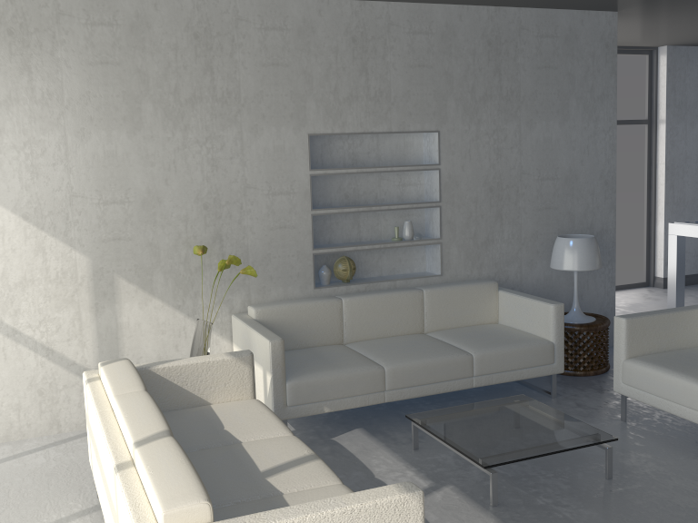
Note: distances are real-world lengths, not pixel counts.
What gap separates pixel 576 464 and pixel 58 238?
303cm

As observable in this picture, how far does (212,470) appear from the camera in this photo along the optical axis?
3.08 meters

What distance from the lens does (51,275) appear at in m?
4.55

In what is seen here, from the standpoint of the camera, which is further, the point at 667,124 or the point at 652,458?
the point at 667,124

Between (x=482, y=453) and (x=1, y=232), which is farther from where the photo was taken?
(x=1, y=232)

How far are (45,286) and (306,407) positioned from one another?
63.8 inches

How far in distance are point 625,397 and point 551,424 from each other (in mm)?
757

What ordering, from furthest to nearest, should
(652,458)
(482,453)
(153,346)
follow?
(153,346) > (652,458) > (482,453)

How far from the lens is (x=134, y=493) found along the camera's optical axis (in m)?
2.39

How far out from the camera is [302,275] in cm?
513

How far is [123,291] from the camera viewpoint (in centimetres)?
471

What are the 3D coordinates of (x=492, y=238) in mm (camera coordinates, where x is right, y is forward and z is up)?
(1004, 5636, 163)

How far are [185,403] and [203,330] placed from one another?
2.11ft

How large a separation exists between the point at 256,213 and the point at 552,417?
212cm

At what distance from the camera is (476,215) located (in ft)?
18.3

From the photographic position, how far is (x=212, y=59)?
15.6ft

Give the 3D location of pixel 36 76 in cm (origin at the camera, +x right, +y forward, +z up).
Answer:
(-170, 440, 101)

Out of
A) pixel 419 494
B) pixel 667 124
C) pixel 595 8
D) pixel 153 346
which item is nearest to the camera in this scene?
pixel 419 494

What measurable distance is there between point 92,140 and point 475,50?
257 cm

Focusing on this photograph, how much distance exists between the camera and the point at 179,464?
7.95ft

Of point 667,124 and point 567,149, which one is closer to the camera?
point 567,149

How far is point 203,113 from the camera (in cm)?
477

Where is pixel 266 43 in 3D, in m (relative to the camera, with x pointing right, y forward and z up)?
(-0.50, 4.86, 1.32)
